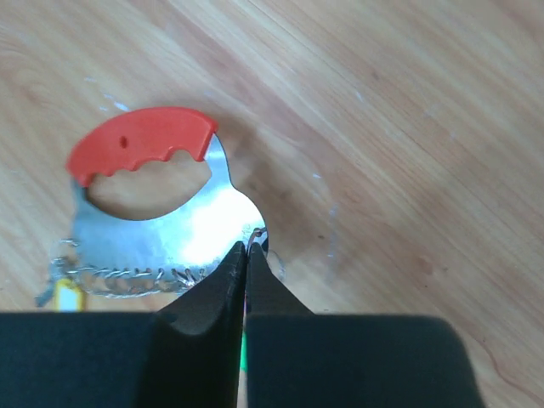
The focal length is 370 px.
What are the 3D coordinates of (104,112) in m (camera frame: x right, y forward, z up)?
(-0.097, 0.206, 0.052)

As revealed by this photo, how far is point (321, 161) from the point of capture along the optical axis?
172 millimetres

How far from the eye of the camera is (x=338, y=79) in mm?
162

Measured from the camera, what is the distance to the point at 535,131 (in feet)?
0.469

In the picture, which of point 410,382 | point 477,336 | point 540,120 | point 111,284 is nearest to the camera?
point 410,382

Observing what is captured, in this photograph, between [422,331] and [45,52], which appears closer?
[422,331]

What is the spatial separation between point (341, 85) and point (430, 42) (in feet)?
0.126

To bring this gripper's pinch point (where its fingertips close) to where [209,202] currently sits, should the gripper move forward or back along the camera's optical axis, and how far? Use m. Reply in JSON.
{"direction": "forward", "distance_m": 0.039}

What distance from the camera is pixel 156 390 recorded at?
35 millimetres

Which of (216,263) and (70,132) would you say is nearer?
(216,263)

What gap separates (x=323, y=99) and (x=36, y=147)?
0.609ft

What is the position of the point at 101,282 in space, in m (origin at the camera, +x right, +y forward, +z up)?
(-0.108, 0.227, -0.050)

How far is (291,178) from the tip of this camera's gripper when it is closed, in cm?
4.7

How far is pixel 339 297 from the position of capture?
0.603 ft

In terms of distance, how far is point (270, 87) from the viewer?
0.566 ft

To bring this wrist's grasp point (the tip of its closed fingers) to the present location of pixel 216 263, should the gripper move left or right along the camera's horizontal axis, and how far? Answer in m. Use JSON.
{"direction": "left", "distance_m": 0.019}

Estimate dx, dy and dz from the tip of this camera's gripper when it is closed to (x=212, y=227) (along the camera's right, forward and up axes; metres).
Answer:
(-0.021, 0.041, 0.007)

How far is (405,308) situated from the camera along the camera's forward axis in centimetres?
17.5

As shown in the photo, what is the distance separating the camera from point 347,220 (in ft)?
0.572

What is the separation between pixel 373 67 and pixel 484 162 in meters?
0.060

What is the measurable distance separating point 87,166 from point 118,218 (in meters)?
0.034

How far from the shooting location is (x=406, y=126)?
157mm

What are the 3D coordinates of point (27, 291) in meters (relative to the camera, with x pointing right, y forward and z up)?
(-0.179, 0.261, -0.064)

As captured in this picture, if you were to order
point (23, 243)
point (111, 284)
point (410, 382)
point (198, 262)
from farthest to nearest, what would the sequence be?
1. point (23, 243)
2. point (111, 284)
3. point (198, 262)
4. point (410, 382)

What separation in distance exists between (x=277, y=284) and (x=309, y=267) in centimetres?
9.0

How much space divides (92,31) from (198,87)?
0.073 meters
